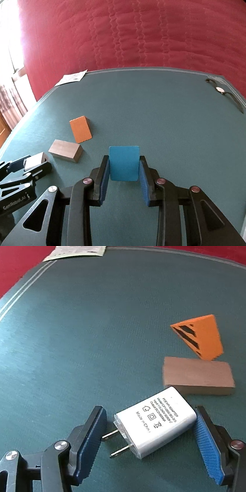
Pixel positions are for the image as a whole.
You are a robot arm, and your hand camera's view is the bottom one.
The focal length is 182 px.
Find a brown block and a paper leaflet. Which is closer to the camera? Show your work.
Brown block: at (198, 375), depth ≈ 14.2 cm
Paper leaflet: at (78, 249), depth ≈ 34.7 cm
Comparison: 14.2 < 34.7
Answer: brown block
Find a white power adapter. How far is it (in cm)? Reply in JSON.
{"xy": [155, 421], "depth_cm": 10.1}
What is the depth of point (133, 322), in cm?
19.6
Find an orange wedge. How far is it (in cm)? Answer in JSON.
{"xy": [201, 336], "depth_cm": 16.5}
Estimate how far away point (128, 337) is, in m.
0.181
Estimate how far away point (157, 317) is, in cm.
20.6
